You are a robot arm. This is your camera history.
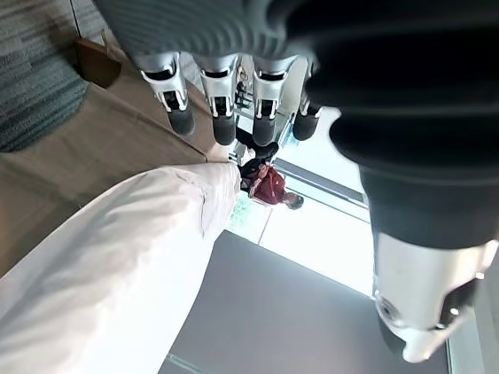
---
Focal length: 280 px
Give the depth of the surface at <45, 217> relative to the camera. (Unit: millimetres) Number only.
453

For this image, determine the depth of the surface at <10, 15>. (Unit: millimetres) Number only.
663

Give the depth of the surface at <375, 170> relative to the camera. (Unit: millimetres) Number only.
62

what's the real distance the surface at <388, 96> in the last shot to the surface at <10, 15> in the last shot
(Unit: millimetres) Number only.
920

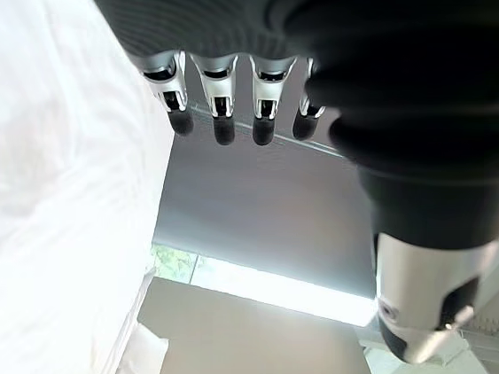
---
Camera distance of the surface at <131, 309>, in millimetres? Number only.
1071

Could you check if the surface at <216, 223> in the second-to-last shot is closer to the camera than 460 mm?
no

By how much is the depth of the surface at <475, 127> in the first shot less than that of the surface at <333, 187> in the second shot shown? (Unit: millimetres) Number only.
1692

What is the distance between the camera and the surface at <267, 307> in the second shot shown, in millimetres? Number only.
1844

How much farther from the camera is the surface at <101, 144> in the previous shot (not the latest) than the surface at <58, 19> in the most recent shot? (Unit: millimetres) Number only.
298

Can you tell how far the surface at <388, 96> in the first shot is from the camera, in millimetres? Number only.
52

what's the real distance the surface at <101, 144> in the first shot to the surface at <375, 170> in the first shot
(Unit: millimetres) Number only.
612

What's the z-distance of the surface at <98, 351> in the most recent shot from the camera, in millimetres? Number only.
769

